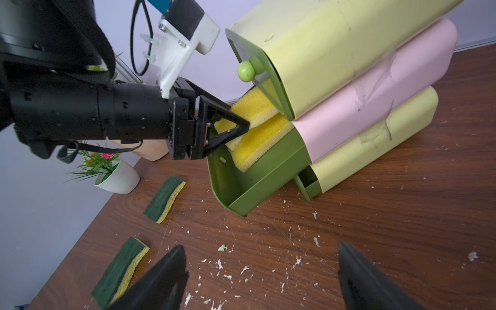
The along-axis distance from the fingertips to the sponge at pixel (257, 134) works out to 8.1 in.
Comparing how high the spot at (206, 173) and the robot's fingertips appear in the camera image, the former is higher.
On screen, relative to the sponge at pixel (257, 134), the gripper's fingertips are lower.
